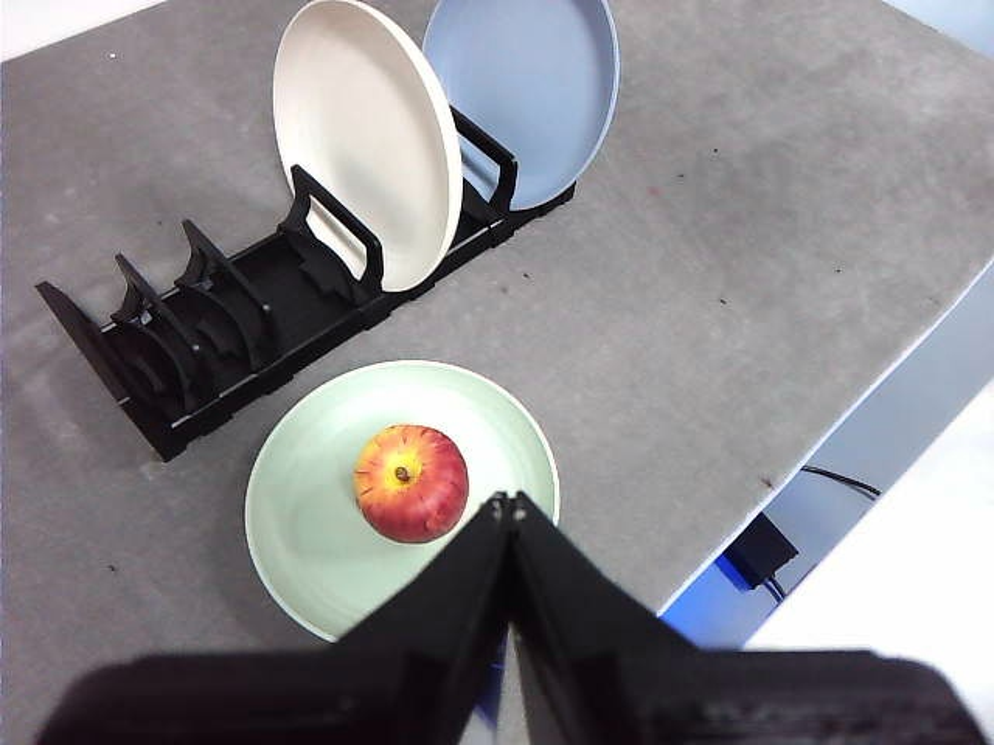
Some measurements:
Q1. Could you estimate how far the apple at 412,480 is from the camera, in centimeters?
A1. about 41.9 cm

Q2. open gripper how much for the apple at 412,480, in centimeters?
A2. about 6.9 cm

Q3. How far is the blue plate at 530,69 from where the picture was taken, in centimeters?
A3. about 57.0 cm

